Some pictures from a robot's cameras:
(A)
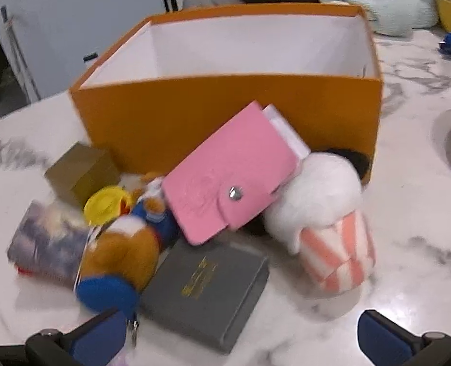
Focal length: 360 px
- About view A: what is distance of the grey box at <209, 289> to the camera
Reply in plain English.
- The range from the camera to the grey box at <209, 289> is 24.5 cm.
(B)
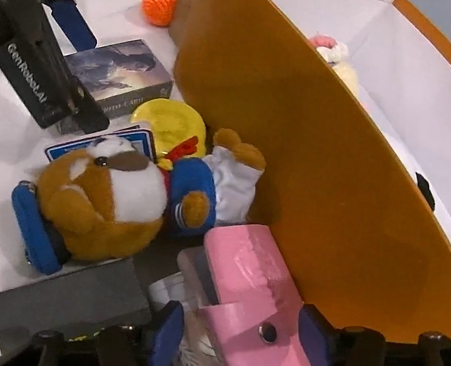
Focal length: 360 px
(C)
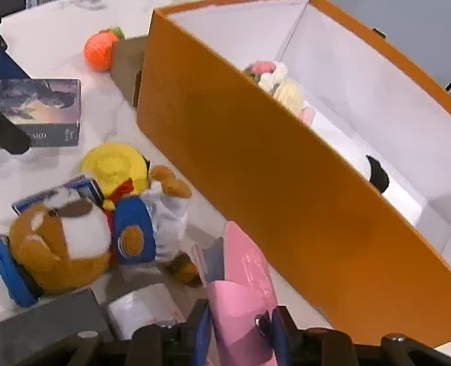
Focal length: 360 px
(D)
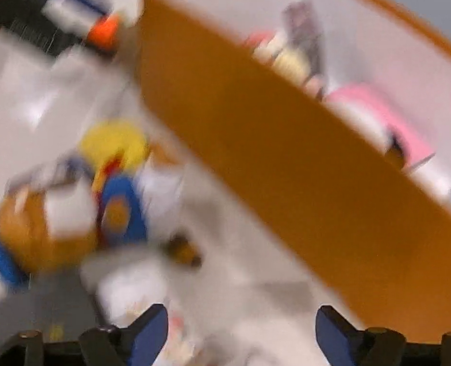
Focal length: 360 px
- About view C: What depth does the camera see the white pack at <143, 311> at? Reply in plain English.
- The estimated depth of the white pack at <143, 311> from the camera is 19.2 cm.
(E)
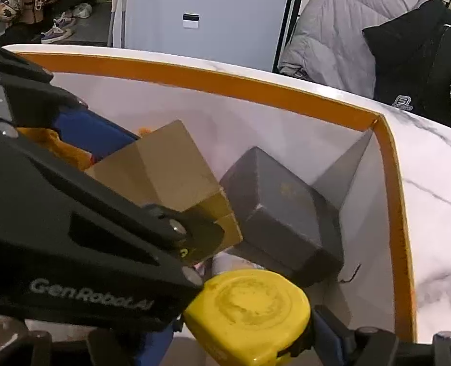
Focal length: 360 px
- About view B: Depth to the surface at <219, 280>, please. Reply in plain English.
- The camera sees the surface at <219, 280> at a depth of 14.3 cm.
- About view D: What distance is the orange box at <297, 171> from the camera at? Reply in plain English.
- The orange box at <297, 171> has a depth from the camera of 20.4 cm.
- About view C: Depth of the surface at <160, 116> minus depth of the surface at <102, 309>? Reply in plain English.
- Seen from the camera, the surface at <160, 116> lies further off than the surface at <102, 309> by about 7.5 cm.
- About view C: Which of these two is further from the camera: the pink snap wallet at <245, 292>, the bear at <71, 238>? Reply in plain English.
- Between the pink snap wallet at <245, 292> and the bear at <71, 238>, the more distant from the lens is the bear.
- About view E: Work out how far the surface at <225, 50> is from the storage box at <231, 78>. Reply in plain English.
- The segment joining the surface at <225, 50> and the storage box at <231, 78> has a length of 177.1 cm.
